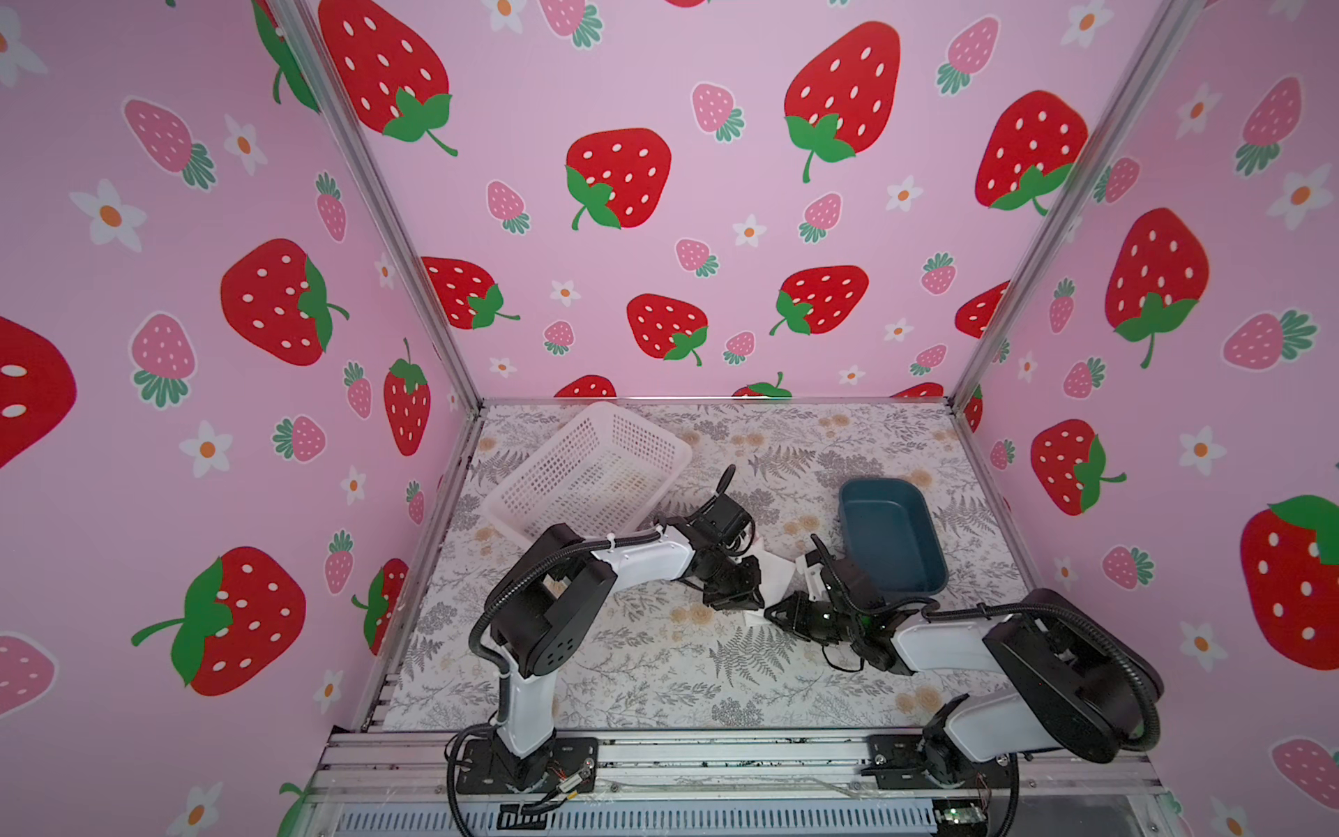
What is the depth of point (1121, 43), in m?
0.75
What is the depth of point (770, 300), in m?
1.08
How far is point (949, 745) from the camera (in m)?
0.65
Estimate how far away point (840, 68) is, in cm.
76.8
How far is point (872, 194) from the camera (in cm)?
91.1
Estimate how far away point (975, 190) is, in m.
0.91
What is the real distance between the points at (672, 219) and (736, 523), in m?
0.57
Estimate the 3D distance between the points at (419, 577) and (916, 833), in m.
0.93
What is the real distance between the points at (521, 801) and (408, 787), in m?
0.17
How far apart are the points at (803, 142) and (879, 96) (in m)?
0.12
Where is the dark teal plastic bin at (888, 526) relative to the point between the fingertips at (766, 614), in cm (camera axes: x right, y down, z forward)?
26.0, -13.7, 11.3
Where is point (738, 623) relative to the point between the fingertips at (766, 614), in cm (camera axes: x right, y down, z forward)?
-5.0, 1.6, -0.4
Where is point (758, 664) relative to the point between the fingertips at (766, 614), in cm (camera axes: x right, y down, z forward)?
-2.0, 6.8, -4.9
